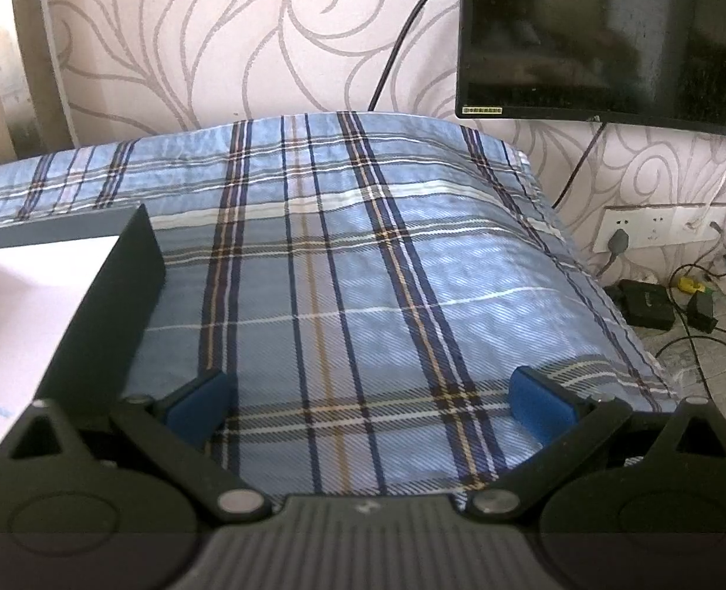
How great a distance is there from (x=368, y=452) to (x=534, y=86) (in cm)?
39.9

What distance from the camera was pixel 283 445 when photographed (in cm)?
13.7

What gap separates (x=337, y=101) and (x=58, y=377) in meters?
0.431

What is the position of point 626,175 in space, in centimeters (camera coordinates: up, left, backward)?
(17.5, -39.9, -55.6)

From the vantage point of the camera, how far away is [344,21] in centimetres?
39.5

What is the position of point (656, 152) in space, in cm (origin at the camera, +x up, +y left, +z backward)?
(21.2, -45.1, -53.3)

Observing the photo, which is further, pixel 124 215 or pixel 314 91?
pixel 314 91

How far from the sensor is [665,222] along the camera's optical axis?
24.40 inches

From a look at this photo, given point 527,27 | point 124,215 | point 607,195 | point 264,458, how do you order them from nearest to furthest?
1. point 264,458
2. point 124,215
3. point 527,27
4. point 607,195

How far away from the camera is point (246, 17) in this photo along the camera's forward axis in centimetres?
37.9

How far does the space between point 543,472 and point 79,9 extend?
55.4 centimetres

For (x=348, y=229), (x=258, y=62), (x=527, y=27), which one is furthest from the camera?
(x=258, y=62)

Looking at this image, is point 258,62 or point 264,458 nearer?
point 264,458

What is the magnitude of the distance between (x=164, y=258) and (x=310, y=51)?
12.40 inches

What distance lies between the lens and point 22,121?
347mm

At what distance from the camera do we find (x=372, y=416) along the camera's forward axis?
14.6cm

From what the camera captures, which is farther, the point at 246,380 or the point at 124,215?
the point at 124,215

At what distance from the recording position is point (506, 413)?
144 millimetres

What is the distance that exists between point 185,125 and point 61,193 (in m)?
0.210

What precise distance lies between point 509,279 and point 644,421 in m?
0.125

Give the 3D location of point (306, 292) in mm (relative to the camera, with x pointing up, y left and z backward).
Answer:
(1, 25, -193)

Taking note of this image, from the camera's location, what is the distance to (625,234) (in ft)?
2.050

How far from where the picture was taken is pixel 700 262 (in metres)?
0.697
